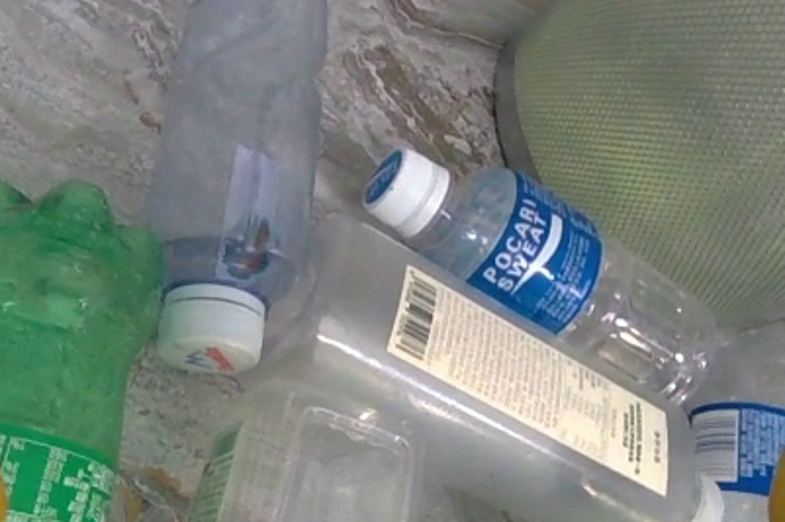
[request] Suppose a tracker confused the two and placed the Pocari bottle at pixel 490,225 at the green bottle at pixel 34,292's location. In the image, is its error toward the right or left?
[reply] left
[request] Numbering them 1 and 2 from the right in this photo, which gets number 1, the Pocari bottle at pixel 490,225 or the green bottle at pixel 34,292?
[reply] the Pocari bottle
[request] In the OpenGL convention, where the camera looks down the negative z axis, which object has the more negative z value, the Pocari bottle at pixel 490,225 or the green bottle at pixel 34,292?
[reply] the Pocari bottle
